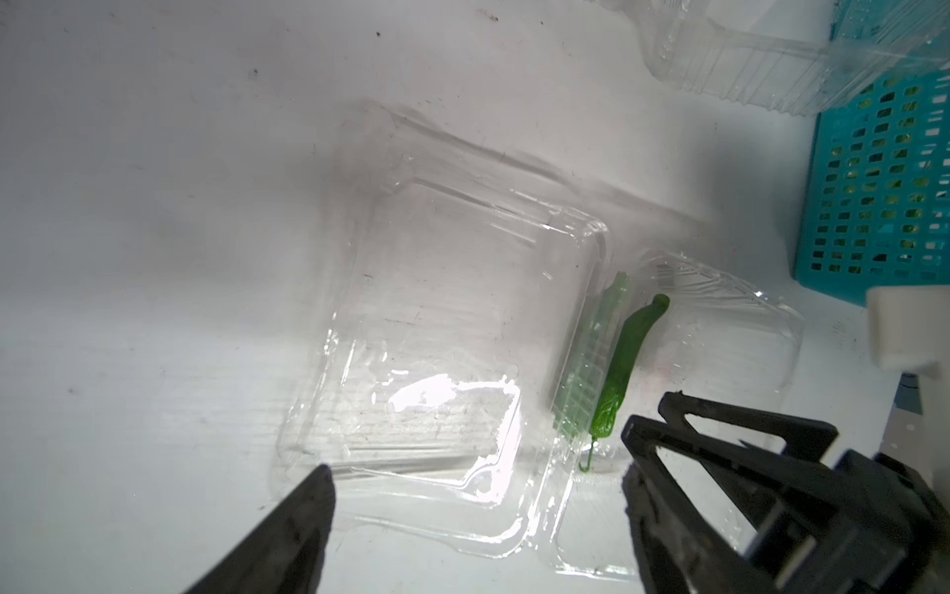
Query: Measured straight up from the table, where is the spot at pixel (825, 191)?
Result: approx. 16 mm
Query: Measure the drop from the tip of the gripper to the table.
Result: approx. 94 mm
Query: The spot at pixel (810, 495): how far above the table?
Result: approx. 124 mm
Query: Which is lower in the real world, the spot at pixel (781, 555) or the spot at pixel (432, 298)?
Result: the spot at pixel (432, 298)
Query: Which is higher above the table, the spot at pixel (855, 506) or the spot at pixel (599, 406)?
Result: the spot at pixel (855, 506)
